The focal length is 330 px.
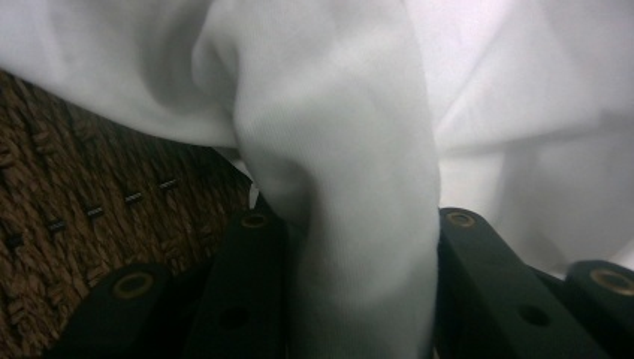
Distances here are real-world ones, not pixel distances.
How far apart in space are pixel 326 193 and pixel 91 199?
3.63 inches

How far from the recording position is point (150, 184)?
117 mm

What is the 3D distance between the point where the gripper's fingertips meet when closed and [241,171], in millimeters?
30

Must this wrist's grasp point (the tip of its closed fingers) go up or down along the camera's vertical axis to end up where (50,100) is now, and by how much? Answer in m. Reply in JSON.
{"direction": "up", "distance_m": 0.021}

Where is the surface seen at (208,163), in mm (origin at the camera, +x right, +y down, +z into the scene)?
(-37, -5, 109)

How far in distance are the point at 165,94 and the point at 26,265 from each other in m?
0.075

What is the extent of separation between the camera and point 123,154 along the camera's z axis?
4.32 inches

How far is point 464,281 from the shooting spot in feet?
0.201

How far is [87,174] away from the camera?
111 millimetres

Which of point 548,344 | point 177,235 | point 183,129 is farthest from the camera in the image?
point 177,235

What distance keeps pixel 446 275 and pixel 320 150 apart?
0.038 m

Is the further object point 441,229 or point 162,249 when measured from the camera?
point 162,249

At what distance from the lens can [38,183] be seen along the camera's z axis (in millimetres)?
107

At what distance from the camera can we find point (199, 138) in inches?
3.93

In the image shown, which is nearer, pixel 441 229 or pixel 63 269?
pixel 441 229

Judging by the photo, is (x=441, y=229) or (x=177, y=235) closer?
(x=441, y=229)

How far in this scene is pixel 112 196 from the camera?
4.47 inches

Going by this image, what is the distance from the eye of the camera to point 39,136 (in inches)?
4.21

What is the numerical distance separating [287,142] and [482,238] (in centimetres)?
4.7

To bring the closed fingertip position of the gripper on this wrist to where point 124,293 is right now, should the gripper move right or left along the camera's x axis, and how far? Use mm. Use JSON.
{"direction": "left", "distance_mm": 40}

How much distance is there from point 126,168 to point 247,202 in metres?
0.045

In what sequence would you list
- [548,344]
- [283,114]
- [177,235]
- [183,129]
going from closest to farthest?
1. [548,344]
2. [283,114]
3. [183,129]
4. [177,235]

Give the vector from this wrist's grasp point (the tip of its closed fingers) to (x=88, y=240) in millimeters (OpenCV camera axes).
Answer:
(-84, 26, 4)

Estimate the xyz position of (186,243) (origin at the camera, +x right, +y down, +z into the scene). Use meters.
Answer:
(-0.048, 0.023, 0.119)

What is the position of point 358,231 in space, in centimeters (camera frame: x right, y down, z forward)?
(0.8, 1.0, 6.5)

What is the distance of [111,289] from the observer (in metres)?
0.060
